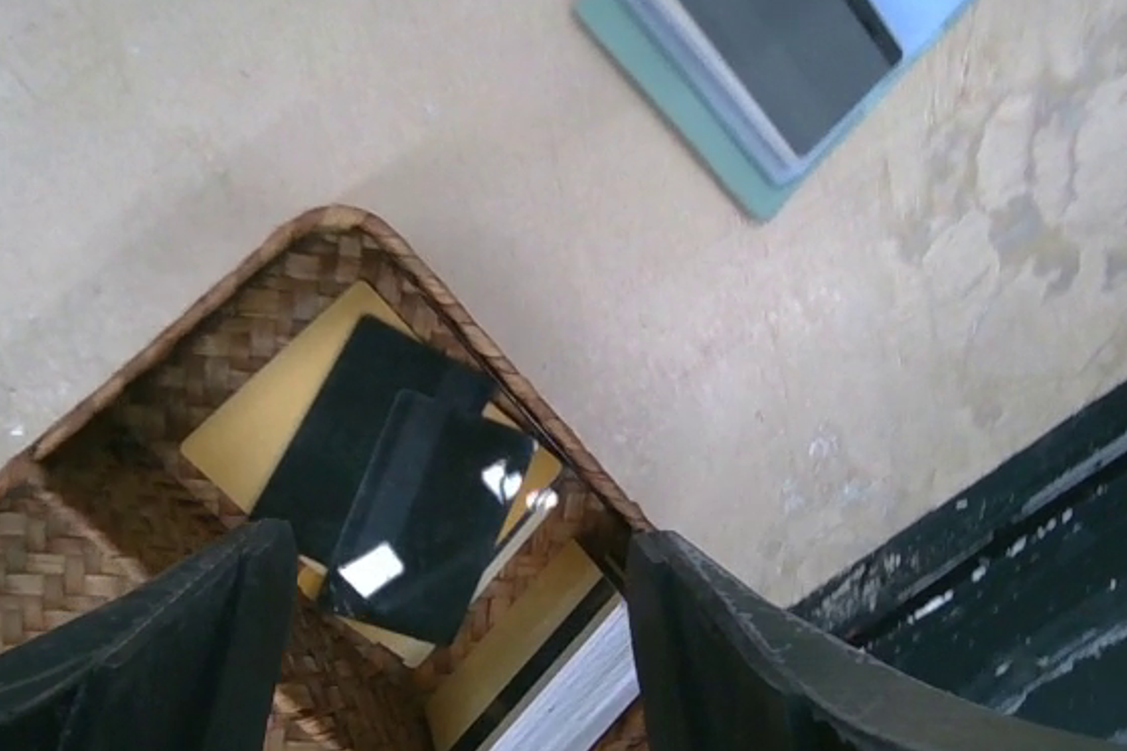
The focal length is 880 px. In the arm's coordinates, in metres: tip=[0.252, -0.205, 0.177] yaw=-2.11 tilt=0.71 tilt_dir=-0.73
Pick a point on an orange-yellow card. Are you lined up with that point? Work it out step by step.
Orange-yellow card: pixel (241, 430)
Spot straight below the gripper: (402, 399)
Error right in the picture: about -0.056 m
Error up in the picture: about -0.010 m
Picture right, in the arm's axes = (cos(yaw), sin(yaw)) = (cos(-2.11), sin(-2.11)) = (-0.513, -0.858)
Picture up, in the arm's axes = (-sin(yaw), cos(yaw)) = (0.858, -0.513)
Move = error right * picture right + error up * picture up = -0.056 * (-0.513, -0.858) + (-0.010) * (0.858, -0.513) = (0.020, 0.053) m
New position = tip + move = (0.252, -0.205) + (0.020, 0.053) = (0.272, -0.152) m
Distance to move = sqrt(0.020^2 + 0.053^2) = 0.057 m
Lined up (within 0.02 m)? 0.057 >= 0.02, so no
